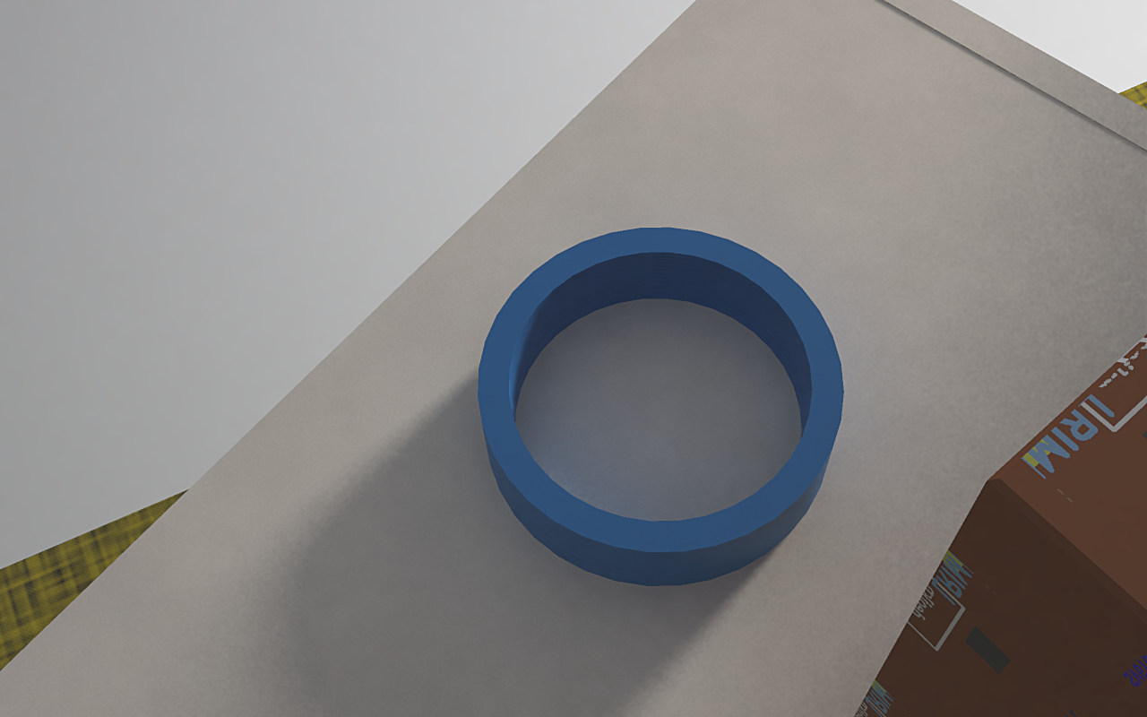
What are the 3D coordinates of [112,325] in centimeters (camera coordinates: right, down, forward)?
(-52.0, -3.7, 161.2)

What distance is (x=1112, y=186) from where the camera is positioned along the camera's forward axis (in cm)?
41.1

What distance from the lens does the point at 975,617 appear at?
0.566ft

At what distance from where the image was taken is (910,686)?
0.671 ft

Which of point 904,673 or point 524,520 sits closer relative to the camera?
point 904,673

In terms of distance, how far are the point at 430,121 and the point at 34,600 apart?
3.639 ft

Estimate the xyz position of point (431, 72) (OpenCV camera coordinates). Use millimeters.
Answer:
(-176, -355, 1771)

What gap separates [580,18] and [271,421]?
58.79 inches

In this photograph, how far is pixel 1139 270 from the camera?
15.65 inches

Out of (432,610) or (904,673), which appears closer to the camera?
(904,673)

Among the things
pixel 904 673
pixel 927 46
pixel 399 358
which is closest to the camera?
pixel 904 673

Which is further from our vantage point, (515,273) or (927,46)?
(927,46)

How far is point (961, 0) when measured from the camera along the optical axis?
1800mm

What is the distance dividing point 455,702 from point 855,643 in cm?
9.8

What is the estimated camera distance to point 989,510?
0.500 feet

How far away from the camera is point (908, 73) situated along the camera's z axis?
1.419 ft

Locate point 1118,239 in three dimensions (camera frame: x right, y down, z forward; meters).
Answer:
(0.154, -0.033, 0.402)

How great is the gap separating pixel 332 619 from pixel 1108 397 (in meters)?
0.24

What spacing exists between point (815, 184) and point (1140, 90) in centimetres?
50.7

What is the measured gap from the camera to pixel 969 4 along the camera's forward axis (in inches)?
70.73

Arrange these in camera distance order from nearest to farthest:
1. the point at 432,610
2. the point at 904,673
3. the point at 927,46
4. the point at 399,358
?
the point at 904,673, the point at 432,610, the point at 399,358, the point at 927,46

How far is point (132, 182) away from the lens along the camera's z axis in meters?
1.71

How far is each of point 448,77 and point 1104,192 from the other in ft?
4.67
